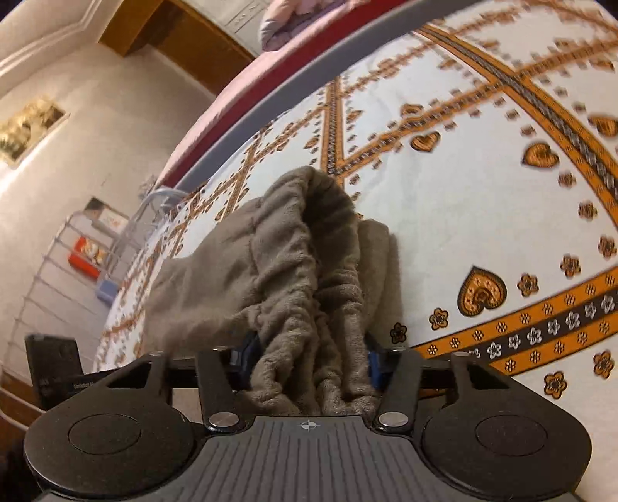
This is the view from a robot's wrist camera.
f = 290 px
[request] What is the depth value of point x=322, y=124? In mm, please. Roughly is fine.
[reply] 359 mm
[request] Which one is deeper in the image, point x=434, y=248 or point x=216, y=41?
[reply] point x=216, y=41
[request] Work out whether point x=228, y=460 or point x=142, y=87 is the more distant one.
[reply] point x=142, y=87
[request] From the camera's point of view, is point x=480, y=61 more than 100 mm away?
[reply] yes
[request] Camera-to-point x=158, y=102 range? In mm, please. Roughly is fine.
[reply] 3007 mm
